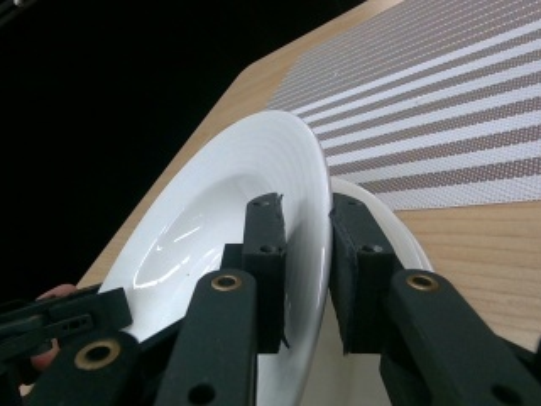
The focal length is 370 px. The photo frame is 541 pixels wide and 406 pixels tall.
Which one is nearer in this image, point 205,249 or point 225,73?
point 205,249

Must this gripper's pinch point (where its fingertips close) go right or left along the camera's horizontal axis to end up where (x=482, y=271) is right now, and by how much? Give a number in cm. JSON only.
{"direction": "right", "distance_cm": 7.8}

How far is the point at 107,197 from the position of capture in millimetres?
1130

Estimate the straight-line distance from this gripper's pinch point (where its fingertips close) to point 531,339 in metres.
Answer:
0.090

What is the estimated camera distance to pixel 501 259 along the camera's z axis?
0.148 meters

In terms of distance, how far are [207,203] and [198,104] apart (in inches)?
46.27

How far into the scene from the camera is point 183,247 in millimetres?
223

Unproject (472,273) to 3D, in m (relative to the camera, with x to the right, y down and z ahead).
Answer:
(0.084, 0.029, 0.152)

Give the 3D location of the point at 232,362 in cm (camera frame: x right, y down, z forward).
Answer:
(-0.5, 2.3, 5.2)

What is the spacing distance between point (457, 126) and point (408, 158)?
0.108ft

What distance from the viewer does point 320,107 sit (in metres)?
0.353

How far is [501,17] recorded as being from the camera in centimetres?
25.9

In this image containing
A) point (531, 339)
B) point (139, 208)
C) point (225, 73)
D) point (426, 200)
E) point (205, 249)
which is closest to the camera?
point (531, 339)

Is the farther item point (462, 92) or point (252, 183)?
point (462, 92)

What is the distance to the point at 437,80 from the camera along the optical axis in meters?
0.259

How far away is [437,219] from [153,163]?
44.77 inches

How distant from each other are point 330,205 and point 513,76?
189 mm

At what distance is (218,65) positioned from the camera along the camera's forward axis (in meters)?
1.359

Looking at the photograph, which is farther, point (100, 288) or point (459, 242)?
point (100, 288)

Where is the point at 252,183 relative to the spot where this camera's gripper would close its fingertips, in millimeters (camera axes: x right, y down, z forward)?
(-18, -16, 69)

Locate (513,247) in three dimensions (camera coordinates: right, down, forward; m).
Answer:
(0.099, 0.018, 0.148)

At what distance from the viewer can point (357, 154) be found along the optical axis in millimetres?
262

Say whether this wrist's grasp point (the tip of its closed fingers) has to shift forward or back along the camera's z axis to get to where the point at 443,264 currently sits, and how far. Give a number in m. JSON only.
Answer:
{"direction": "forward", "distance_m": 0.051}

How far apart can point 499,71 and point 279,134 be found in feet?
0.515

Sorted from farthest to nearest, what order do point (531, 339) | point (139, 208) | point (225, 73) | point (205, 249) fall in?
point (225, 73)
point (139, 208)
point (205, 249)
point (531, 339)

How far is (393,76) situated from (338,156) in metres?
0.089

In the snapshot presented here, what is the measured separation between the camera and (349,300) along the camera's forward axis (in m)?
0.076
